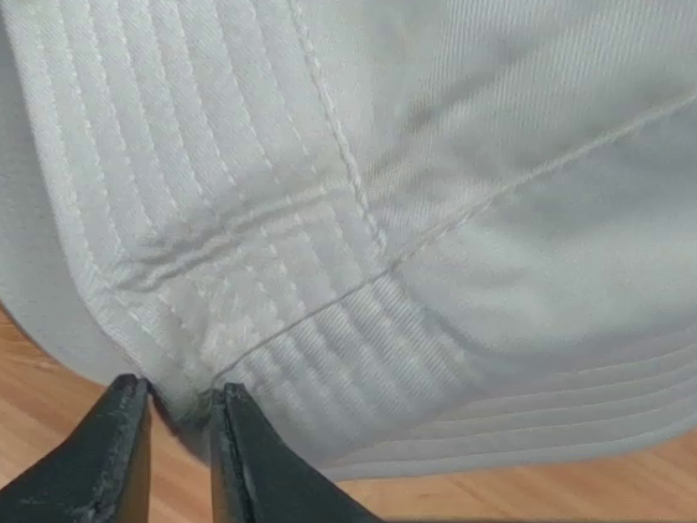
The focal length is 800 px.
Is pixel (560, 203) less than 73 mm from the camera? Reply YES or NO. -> NO
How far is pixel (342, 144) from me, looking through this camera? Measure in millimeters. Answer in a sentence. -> The depth is 154 mm.
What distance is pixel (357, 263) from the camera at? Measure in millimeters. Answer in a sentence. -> It's about 152 mm away.
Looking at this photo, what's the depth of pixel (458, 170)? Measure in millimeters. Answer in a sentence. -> It's roughly 153 mm from the lens.
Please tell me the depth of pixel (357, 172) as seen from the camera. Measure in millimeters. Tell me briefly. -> About 155 mm.
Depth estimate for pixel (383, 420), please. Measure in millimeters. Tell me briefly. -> Looks like 160 mm.
